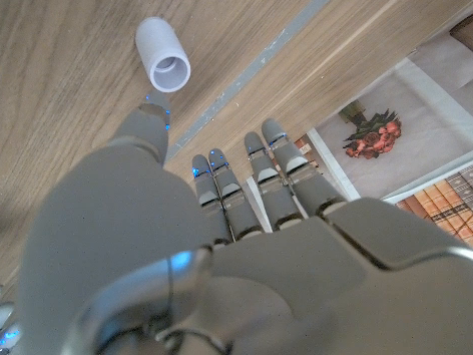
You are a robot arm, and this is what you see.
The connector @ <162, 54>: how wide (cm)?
3.1 cm

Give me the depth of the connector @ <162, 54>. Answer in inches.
6.2 in

